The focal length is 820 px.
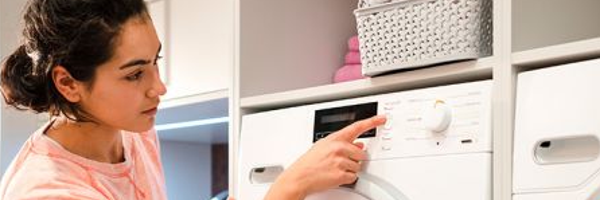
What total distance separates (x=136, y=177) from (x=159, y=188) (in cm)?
7

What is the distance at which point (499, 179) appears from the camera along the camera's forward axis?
3.88ft

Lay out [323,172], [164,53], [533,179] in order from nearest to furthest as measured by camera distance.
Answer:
[533,179] → [323,172] → [164,53]

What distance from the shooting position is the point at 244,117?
1.66 m

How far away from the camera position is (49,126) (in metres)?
1.41

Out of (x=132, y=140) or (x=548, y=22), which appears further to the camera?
(x=132, y=140)

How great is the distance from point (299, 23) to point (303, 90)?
0.25m

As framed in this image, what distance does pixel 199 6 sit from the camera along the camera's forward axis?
6.46ft

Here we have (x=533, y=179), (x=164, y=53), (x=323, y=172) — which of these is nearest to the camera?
(x=533, y=179)

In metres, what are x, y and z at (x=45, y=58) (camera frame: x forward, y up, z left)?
(1.31, 0.06, 0.39)

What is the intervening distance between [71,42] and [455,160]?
604 mm

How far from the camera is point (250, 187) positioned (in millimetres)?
1613

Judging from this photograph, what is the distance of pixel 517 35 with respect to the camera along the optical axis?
1204mm

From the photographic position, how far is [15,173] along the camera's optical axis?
1347 millimetres

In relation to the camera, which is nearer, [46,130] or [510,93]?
[510,93]

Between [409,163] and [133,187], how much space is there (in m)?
0.49

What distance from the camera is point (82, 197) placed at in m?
1.27

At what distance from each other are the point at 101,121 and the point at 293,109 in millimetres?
360

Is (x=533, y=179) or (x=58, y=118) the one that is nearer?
(x=533, y=179)

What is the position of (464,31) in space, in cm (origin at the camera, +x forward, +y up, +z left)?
(126, 11, -26)

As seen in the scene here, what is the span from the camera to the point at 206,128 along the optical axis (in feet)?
8.09

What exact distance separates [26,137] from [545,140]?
68.9 inches

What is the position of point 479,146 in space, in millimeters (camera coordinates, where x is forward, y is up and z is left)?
(1208, -70, -269)
